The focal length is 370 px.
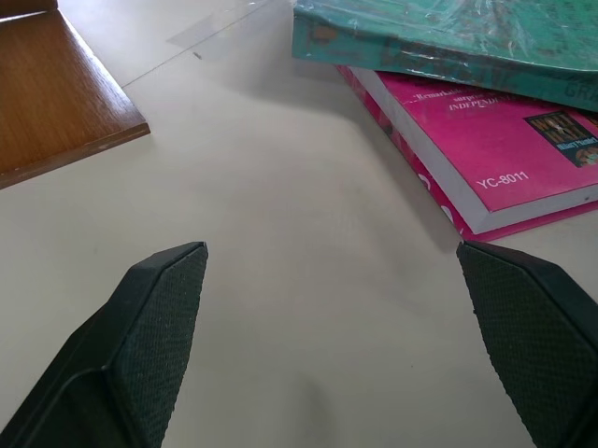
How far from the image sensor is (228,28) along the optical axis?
1.046 ft

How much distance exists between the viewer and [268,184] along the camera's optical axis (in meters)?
0.208

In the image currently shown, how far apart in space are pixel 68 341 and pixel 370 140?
8.20 inches

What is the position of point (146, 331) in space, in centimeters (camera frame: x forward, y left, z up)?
(6.4, 2.7, -1.9)

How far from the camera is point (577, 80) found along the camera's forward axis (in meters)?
0.203

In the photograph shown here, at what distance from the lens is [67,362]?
0.057 meters

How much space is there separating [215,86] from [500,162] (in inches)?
7.65

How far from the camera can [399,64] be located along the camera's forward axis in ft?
0.717

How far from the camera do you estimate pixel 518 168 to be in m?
0.185

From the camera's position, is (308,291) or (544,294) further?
(308,291)

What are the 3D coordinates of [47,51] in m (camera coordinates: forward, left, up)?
(0.278, 0.194, 0.134)

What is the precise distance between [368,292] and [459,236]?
0.064 m

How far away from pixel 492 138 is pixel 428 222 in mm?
59

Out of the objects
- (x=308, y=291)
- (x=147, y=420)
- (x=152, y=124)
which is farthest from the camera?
(x=152, y=124)

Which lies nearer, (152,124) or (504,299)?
(504,299)

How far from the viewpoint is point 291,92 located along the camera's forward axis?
263 millimetres

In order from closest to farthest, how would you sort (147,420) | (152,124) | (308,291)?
(147,420)
(308,291)
(152,124)

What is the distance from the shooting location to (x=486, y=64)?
20.7 cm

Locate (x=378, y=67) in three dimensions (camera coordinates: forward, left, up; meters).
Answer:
(0.223, -0.048, 0.097)

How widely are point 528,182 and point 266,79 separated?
18.7 cm

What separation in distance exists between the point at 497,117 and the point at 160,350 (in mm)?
217

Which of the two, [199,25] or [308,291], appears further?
[199,25]

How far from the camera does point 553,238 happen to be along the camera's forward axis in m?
0.195
